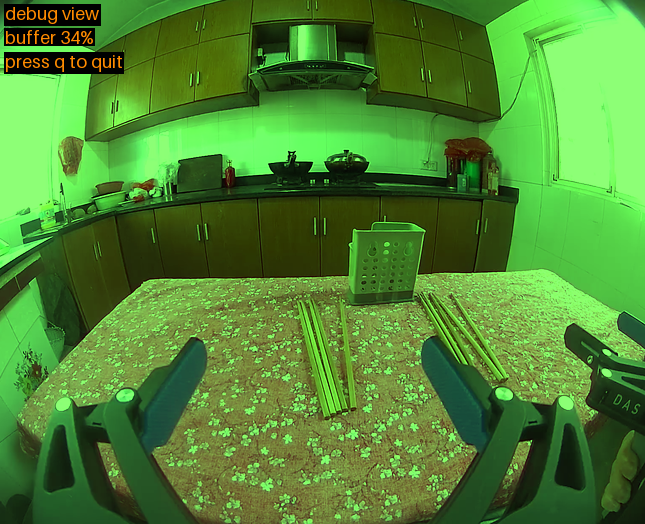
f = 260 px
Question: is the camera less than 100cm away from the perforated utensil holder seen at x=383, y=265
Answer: yes

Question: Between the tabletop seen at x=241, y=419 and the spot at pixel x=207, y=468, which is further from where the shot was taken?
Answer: The more distant is the tabletop seen at x=241, y=419.

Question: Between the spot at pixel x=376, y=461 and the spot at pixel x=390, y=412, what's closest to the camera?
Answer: The spot at pixel x=376, y=461, by the look of it.

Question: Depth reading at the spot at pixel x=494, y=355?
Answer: 31.5cm or so.

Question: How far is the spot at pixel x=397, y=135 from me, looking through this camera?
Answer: The spot at pixel x=397, y=135 sits about 197.7cm away.

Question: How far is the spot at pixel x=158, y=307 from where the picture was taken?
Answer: The spot at pixel x=158, y=307 sits about 44.6cm away.

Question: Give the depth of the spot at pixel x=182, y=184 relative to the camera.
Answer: Depth: 191.8cm.

